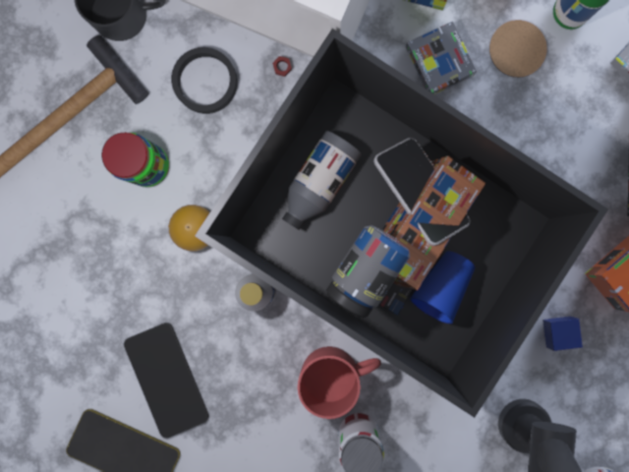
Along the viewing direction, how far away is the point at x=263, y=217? 1.137 metres
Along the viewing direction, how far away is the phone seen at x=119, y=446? 1.131 metres
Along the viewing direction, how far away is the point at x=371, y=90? 1.063 metres
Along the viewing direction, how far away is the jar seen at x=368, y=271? 0.932 metres
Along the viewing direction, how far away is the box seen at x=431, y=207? 1.010 metres
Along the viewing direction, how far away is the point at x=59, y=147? 1.151 metres
